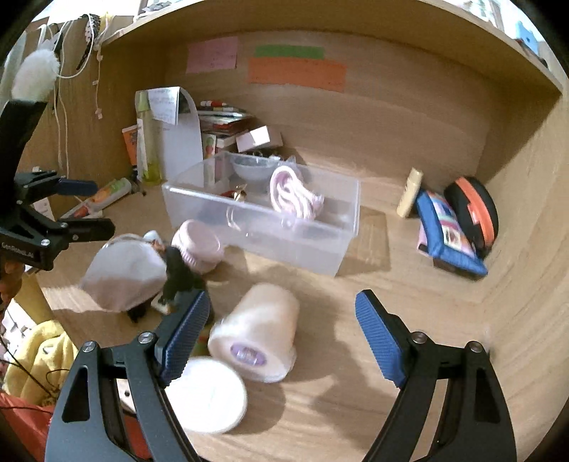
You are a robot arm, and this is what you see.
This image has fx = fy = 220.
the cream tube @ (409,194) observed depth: 36.0 cm.
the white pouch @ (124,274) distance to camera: 17.1 cm.
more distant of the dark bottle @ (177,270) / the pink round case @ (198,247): The pink round case.
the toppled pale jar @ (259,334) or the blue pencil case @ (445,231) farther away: The blue pencil case.
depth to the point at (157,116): 33.5 cm.
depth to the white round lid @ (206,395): 12.3 cm.
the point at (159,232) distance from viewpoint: 30.5 cm.
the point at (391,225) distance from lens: 36.9 cm.
